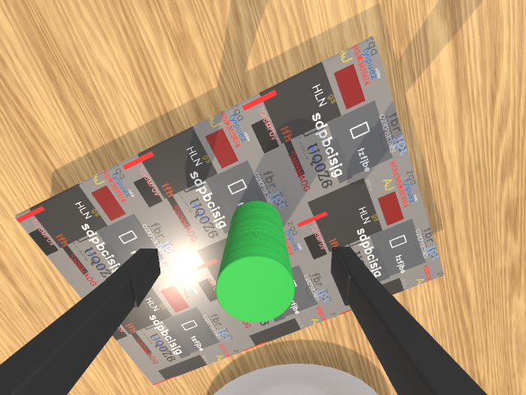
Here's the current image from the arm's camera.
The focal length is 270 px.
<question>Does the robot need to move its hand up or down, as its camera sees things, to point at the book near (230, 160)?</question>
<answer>up</answer>
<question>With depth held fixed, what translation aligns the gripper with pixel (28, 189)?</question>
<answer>left: 160 mm / up: 16 mm</answer>
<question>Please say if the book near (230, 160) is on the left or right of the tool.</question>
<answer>left</answer>
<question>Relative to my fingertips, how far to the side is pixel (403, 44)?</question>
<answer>right: 96 mm</answer>
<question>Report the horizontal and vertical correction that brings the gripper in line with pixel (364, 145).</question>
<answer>right: 67 mm / up: 50 mm</answer>
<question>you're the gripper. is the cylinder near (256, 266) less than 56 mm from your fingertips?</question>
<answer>yes</answer>
